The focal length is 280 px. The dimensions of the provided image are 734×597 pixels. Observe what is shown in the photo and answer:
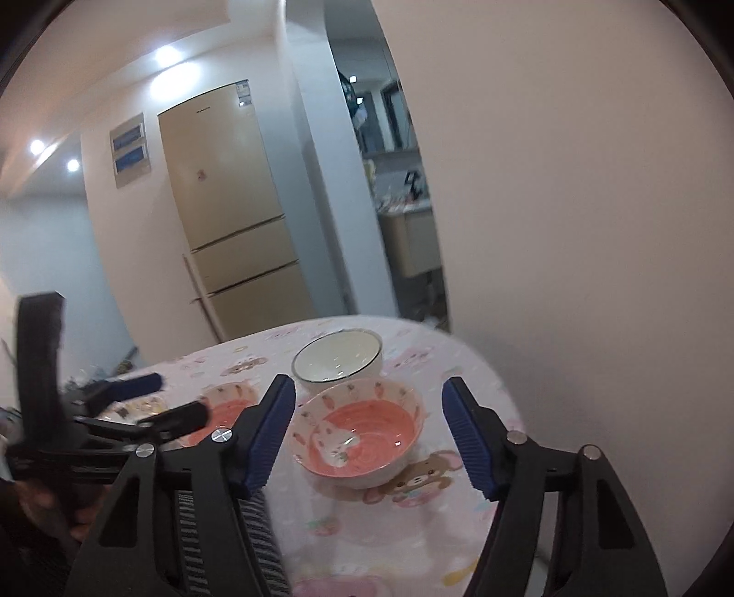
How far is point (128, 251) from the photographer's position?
1434 millimetres

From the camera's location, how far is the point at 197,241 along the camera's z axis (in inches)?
47.22

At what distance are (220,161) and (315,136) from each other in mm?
512

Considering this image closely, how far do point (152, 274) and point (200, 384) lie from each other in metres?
1.604

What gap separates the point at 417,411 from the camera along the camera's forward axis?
250 mm

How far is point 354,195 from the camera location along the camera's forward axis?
1.455 m

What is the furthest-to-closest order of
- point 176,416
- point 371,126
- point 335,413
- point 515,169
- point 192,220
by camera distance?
1. point 371,126
2. point 192,220
3. point 515,169
4. point 335,413
5. point 176,416

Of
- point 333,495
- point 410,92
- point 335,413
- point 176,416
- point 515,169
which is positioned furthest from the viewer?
point 410,92

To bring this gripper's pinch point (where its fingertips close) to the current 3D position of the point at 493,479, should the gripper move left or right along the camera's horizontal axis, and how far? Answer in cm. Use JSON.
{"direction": "right", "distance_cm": 3.3}

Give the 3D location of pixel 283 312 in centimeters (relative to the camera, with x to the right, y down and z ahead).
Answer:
(-43.5, 2.9, 144.8)

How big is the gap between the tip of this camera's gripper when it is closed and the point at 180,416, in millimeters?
116

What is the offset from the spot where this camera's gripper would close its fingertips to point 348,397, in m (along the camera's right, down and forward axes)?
(-0.019, 0.058, 0.157)

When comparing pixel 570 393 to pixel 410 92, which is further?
pixel 410 92

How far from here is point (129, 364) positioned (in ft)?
8.435

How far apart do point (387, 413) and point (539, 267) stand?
0.295 meters

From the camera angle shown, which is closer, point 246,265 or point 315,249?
point 246,265

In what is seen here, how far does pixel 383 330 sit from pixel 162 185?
1.858 metres

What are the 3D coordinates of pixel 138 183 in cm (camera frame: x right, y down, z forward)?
(-155.8, -84.4, 132.5)

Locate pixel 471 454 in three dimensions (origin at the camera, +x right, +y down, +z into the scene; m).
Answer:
(0.034, 0.048, 0.078)

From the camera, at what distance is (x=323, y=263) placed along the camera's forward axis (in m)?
1.980

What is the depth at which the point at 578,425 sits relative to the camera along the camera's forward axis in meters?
0.331

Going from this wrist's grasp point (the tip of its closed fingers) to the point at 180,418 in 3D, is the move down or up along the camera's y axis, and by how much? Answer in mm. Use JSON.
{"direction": "down", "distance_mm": 30}

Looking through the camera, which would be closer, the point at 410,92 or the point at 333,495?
the point at 333,495

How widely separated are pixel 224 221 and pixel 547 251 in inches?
52.75

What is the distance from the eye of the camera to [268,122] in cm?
154.0

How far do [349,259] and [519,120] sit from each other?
52.12 inches

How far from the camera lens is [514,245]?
0.386m
